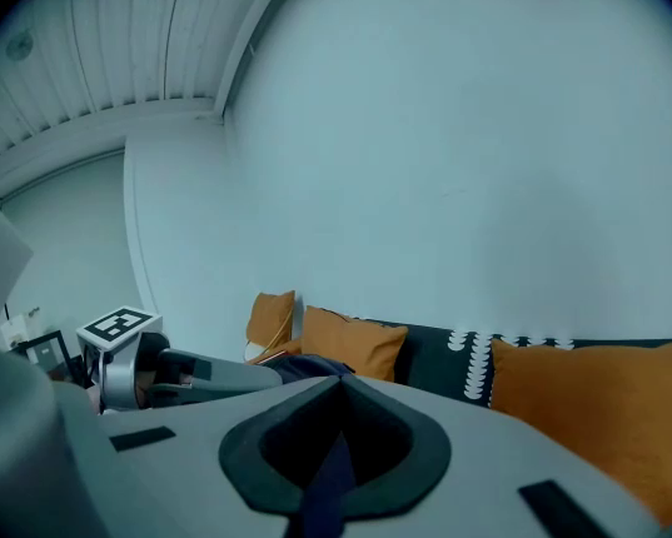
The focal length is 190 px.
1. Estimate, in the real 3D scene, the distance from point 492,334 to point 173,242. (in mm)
It comes to 2109 mm.
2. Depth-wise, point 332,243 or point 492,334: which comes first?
Closer: point 492,334
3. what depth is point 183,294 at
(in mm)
1379 mm, roughly.
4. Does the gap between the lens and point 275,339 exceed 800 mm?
yes
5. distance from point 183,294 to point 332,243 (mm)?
Just about 1457 mm.
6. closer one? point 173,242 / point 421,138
Looks like point 421,138.
